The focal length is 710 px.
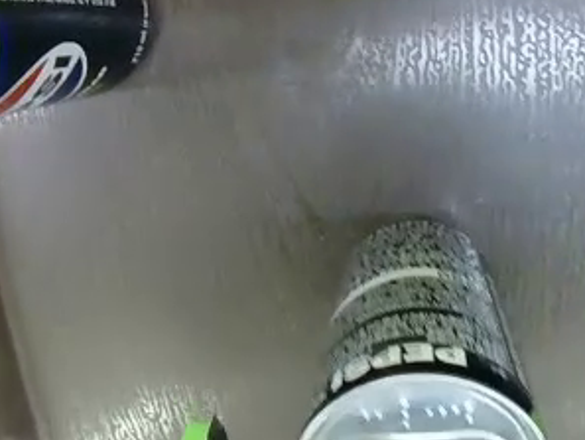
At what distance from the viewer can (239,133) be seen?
0.240 metres

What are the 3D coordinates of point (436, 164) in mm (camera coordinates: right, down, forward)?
(47, -18, 232)

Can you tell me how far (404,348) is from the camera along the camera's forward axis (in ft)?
0.443

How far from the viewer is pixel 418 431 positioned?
0.122m

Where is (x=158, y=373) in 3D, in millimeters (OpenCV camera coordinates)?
(-53, 59, 271)

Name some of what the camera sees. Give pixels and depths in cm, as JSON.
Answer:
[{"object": "Pepsi can", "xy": [410, 334], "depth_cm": 14.2}, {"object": "brown tray", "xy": [349, 77], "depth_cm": 22.9}]

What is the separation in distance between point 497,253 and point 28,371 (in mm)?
194

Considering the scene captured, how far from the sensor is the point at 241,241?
0.250 m

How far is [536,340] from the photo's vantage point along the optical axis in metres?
0.243

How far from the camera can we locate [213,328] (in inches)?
10.30

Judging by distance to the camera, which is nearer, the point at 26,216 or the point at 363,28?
the point at 363,28

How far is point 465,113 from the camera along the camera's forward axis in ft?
0.741

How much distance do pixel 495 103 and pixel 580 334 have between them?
8.9 centimetres

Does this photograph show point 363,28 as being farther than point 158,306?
No

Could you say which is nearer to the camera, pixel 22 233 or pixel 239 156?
pixel 239 156

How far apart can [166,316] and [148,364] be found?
0.023 metres

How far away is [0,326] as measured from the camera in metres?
0.275

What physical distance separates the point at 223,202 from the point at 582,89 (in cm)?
12.7
